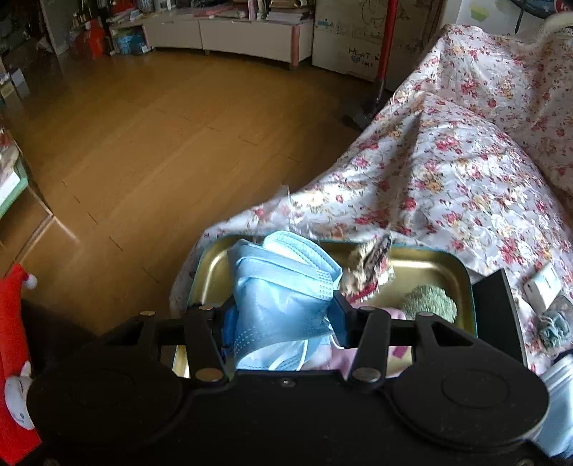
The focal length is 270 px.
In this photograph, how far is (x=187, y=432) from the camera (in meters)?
0.041

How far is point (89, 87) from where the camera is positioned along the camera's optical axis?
55.94 inches

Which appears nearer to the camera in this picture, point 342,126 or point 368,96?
point 342,126

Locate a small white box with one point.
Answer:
(542, 286)

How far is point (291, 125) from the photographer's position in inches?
41.74

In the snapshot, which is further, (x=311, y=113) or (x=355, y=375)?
(x=311, y=113)

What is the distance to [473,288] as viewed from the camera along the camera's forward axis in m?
0.249

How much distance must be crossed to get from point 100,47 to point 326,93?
273.6cm

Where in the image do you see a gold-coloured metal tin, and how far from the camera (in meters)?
(429, 265), 0.285 meters

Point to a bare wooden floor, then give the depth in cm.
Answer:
(161, 143), 100.1 cm

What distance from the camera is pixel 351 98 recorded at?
47.44 inches

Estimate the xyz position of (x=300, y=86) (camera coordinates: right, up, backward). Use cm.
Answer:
(5.6, 76.6, -124.6)

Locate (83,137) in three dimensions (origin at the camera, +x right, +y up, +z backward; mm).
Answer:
(-1120, 517, -1060)

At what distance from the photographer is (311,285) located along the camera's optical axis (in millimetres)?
130

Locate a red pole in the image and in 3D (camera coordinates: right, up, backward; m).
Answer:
[387,47], at (0.365, 0.693, -0.770)

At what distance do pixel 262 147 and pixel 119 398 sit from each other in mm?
1012

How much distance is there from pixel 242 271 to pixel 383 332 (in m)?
0.075

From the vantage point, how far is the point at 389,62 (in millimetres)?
1067

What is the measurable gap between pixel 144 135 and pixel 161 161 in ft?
0.822

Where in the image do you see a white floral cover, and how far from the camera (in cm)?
[447, 161], 39.5 cm

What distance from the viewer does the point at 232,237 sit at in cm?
30.3

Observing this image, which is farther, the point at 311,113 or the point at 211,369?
the point at 311,113
